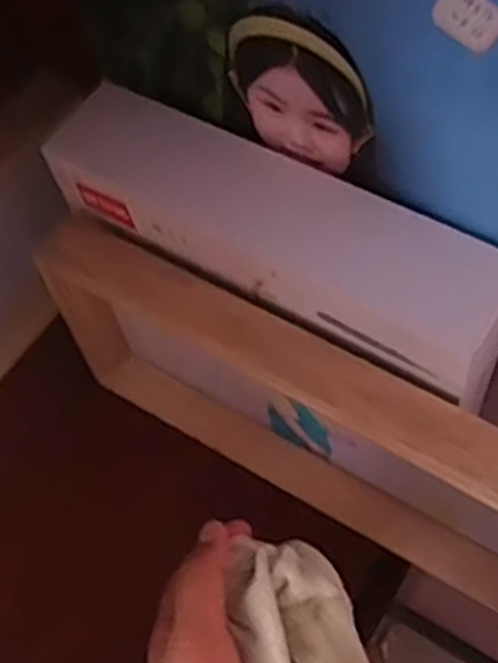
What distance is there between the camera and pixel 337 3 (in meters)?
0.366

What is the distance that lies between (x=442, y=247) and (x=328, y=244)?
0.061m

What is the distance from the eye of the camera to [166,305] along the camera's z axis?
48.2cm

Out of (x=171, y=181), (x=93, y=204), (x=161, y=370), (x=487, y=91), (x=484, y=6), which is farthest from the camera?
(x=161, y=370)

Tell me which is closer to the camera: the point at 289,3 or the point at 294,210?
the point at 289,3

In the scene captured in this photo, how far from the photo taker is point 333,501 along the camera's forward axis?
0.591 meters

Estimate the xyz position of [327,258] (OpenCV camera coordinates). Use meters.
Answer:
(0.043, -0.040, 0.448)

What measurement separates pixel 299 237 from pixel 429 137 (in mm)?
91

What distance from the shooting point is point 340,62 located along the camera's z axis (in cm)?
39.7

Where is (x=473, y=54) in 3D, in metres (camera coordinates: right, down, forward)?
(0.095, -0.117, 0.346)

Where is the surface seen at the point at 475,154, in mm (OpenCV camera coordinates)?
(109, -85, 392)

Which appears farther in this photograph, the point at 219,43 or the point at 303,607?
the point at 219,43

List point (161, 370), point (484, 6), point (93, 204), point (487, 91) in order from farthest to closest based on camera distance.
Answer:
point (161, 370) > point (93, 204) > point (487, 91) > point (484, 6)

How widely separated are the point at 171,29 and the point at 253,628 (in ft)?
1.036

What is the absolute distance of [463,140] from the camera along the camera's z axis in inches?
15.35

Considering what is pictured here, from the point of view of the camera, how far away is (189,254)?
19.65 inches

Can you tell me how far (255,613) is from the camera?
37.8cm

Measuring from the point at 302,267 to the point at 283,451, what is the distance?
0.197 m

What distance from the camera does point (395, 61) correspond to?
1.227 ft

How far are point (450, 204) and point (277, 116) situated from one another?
0.359ft

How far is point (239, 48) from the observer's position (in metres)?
0.434

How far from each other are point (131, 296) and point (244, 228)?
0.267 feet

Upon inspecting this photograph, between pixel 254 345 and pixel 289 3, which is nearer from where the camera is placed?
pixel 289 3
